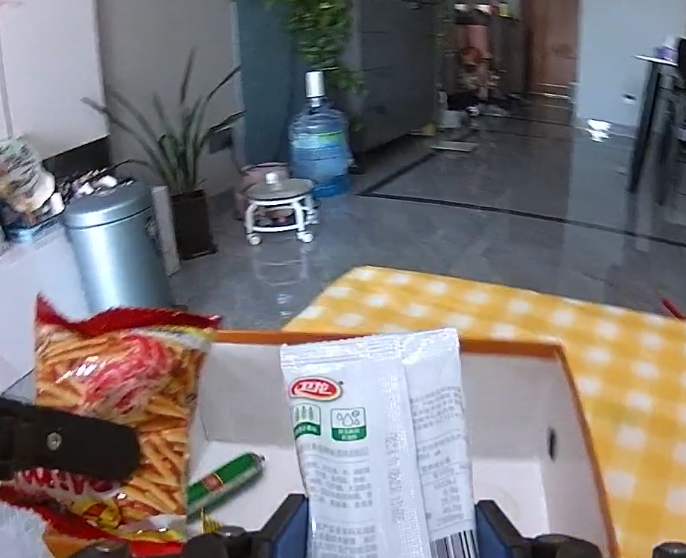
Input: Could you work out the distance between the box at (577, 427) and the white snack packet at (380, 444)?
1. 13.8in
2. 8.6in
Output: 2
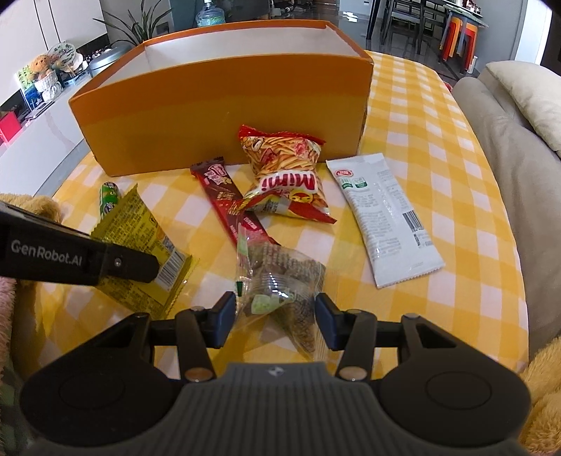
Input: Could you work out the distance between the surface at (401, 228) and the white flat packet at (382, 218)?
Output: 0.7in
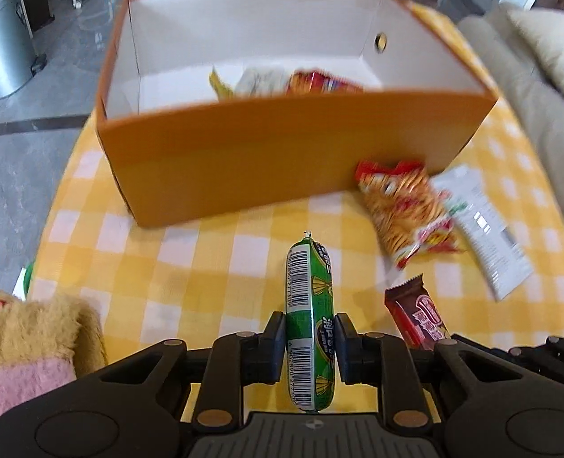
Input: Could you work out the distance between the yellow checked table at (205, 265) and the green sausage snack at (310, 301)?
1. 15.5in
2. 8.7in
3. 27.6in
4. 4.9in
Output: 4
